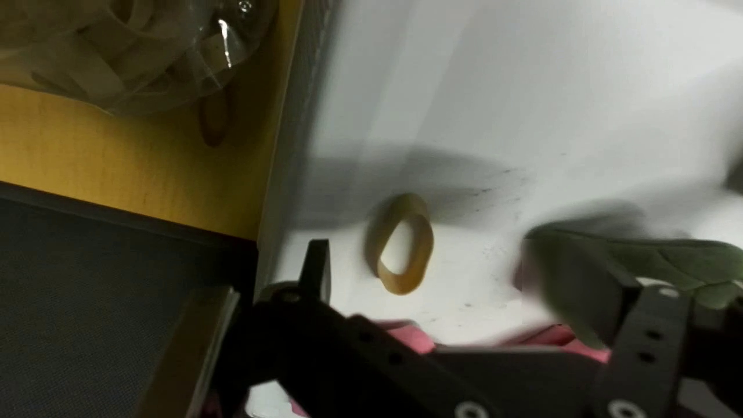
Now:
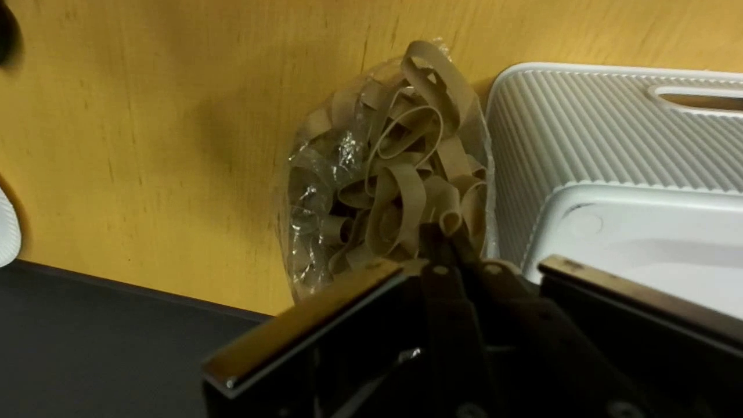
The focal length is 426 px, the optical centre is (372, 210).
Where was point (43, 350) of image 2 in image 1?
out of view
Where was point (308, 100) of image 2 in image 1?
out of view
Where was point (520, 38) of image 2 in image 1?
out of view
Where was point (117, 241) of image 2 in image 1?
out of view
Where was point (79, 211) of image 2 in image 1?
out of view
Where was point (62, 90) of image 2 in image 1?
out of view
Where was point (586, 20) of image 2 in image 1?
out of view
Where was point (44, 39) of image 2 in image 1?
out of view
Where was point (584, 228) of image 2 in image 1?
out of view
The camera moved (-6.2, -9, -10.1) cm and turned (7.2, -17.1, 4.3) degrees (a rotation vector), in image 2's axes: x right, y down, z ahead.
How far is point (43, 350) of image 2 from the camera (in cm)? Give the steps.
Same point in image 1: out of view, so can't triangulate
Depth ≈ 48.7 cm
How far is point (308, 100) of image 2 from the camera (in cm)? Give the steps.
Same point in image 1: out of view, so can't triangulate
Depth ≈ 35.3 cm
